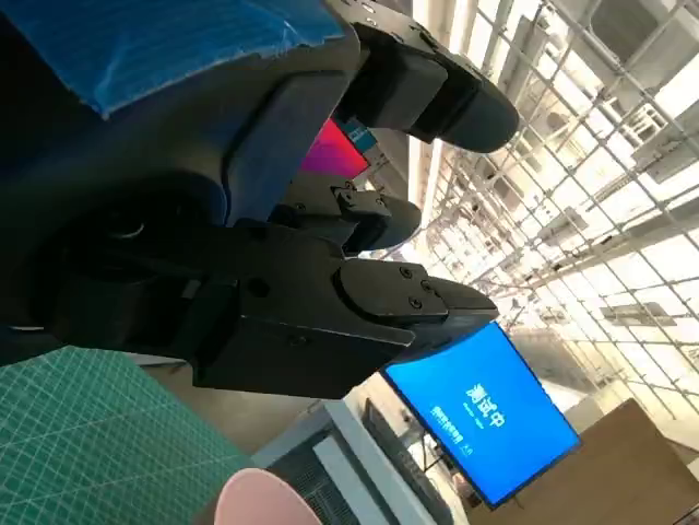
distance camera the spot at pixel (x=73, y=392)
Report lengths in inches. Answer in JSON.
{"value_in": 14.0}

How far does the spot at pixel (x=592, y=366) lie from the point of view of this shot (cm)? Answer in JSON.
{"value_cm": 496.3}

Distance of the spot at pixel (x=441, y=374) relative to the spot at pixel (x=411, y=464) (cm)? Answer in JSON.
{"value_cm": 26.9}

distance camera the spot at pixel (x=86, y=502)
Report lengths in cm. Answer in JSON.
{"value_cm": 30.4}

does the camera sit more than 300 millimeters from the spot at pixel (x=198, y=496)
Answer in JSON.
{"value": true}

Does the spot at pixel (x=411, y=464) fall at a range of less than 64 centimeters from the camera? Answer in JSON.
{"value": false}

